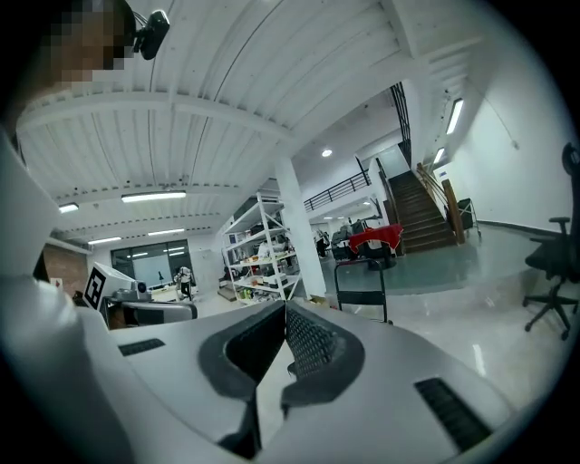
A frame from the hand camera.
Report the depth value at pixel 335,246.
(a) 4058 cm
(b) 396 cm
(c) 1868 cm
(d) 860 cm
b
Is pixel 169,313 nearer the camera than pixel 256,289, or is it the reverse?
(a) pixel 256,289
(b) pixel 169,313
b
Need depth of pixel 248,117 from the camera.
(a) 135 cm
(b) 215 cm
a
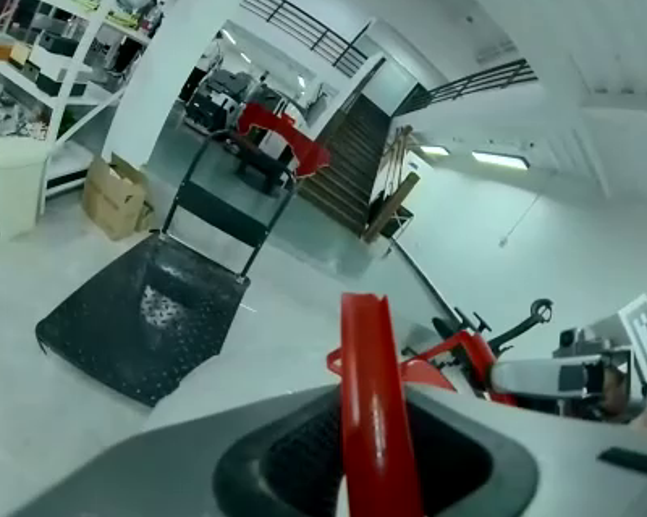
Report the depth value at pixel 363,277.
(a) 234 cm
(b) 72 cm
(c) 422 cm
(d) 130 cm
a
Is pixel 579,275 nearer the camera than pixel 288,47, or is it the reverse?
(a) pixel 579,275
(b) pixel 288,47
a
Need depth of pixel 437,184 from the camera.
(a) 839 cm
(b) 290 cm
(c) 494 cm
c
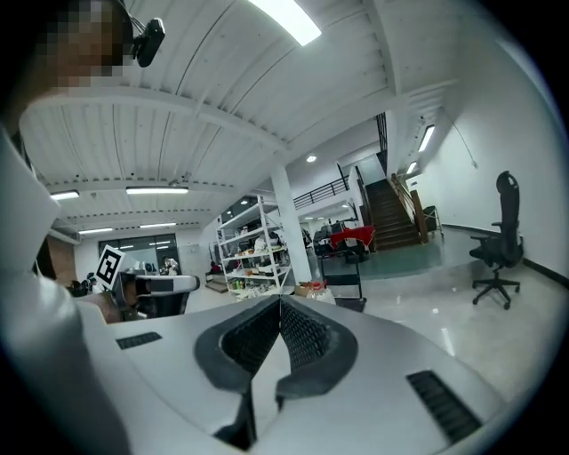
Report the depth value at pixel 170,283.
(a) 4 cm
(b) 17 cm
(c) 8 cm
b
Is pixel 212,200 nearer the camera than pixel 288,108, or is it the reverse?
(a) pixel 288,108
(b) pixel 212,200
a
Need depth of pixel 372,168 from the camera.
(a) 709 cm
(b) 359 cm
a
